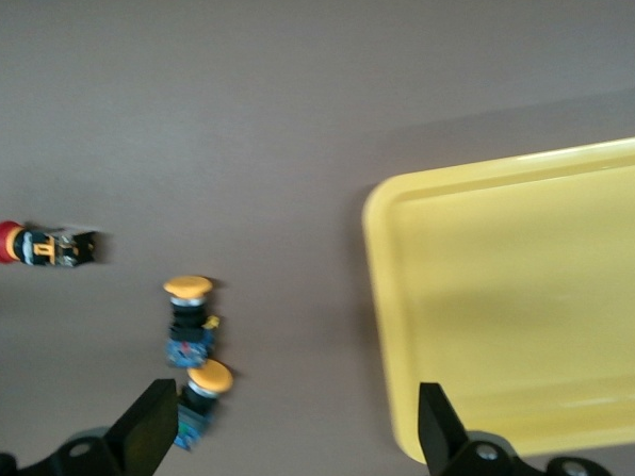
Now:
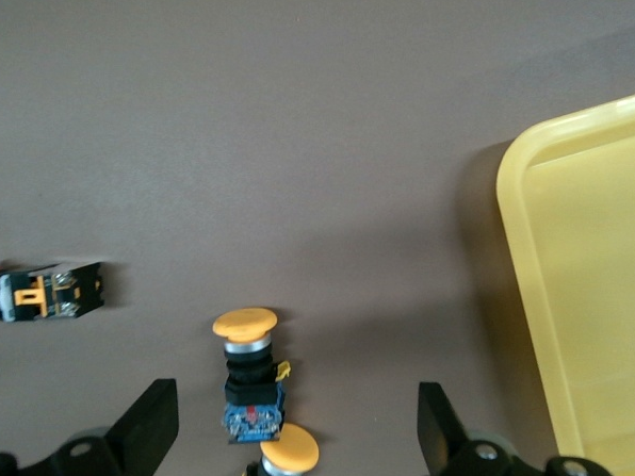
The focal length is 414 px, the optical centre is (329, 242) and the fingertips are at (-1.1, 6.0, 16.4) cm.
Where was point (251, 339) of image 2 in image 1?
[189, 297]
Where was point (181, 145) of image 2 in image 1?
[158, 156]
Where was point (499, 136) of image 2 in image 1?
[381, 177]
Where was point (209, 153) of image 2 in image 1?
[176, 164]
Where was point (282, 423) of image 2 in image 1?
[207, 358]
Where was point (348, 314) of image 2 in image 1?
[262, 290]
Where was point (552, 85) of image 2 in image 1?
[421, 146]
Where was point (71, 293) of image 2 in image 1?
[72, 251]
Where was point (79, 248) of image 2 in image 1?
[80, 219]
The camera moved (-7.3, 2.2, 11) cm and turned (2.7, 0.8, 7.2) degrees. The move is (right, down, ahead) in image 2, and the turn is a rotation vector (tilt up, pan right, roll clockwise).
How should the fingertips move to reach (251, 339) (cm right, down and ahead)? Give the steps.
Match in image 1: (189, 297)
Lens distortion: small
Without the rotation = (189, 297) rotated by (-2.7, -0.8, -7.2) degrees = (191, 335)
Shift in x = 191 − 251 = -60 px
Pixels from centre = 191 − 329 = -138 px
Depth = (focal length × move right − pixels from centre × move ahead) / shift = (414 × (-7.3) − (-138) × 11) / (-60) = (-3022.2 − (-1518)) / (-60) = -1504.2 / (-60) = 25.1 cm
Right of the camera = (x − centre x) × depth / focal length = (251 − 329) × 25.1 / 414 = -4.7 cm
Down from the camera = (y − centre y) × depth / focal length = (339 − 242) × 25.1 / 414 = 5.9 cm
From the fingertips = (right, down, depth) − fingertips = (-4.7, 5.9, 25.1) − (-1.1, 6.0, 16.4) = (-3.6, -0.1, 8.7) cm
Between the fingers? no
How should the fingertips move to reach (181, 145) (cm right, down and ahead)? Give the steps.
Match in image 1: (158, 156)
Lens distortion: small
Without the rotation = (158, 156) rotated by (-2.7, -0.8, -7.2) degrees = (144, 198)
Shift in y = 198 − 145 = 53 px
Pixels from centre = 198 − 242 = -44 px
Depth = (focal length × move down − pixels from centre × move ahead) / shift = (414 × 2.2 − (-44) × 11) / 53 = (910.8 − (-484)) / 53 = 1394.8 / 53 = 26.3 cm
Right of the camera = (x − centre x) × depth / focal length = (181 − 329) × 26.3 / 414 = -9.4 cm
Down from the camera = (y − centre y) × depth / focal length = (145 − 242) × 26.3 / 414 = -6.2 cm
From the fingertips = (right, down, depth) − fingertips = (-9.4, -6.2, 26.3) − (-1.1, 6.0, 16.4) = (-8.3, -12.2, 9.9) cm
Between the fingers? no
